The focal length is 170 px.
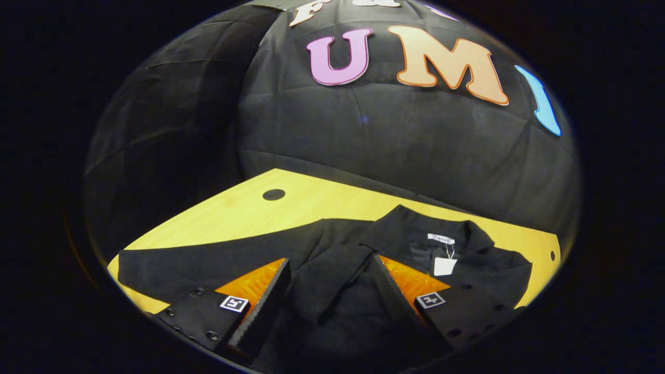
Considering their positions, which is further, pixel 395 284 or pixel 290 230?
pixel 290 230

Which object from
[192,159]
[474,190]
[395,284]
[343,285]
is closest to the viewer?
[395,284]

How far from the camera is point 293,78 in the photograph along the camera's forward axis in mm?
501

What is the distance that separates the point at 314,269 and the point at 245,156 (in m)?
0.877

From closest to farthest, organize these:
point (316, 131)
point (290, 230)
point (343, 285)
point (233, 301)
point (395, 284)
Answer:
1. point (233, 301)
2. point (395, 284)
3. point (343, 285)
4. point (290, 230)
5. point (316, 131)

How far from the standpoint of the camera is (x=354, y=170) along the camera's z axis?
540mm

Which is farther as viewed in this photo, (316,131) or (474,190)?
(316,131)

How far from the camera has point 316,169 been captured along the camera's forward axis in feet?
2.032

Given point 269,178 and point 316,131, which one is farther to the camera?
point 316,131

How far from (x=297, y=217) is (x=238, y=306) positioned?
0.221 m

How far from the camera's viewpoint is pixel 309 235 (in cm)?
22.3

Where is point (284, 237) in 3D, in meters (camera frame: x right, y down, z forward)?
(-0.059, 0.053, 0.224)

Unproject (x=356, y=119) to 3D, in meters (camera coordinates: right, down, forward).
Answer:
(0.084, -0.288, 0.462)

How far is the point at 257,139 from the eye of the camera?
72.6 cm

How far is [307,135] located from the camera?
0.576 m

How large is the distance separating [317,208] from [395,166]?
0.962 ft

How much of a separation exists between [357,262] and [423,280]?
0.263 feet

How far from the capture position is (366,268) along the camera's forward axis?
167 mm

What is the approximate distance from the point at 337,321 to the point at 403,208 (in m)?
0.235

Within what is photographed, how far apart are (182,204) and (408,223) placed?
39.44 inches

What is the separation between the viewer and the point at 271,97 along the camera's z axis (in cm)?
58.9

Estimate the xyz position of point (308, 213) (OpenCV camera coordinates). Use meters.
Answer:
(-0.035, 0.019, 0.293)

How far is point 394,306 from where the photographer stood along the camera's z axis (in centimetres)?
8.2
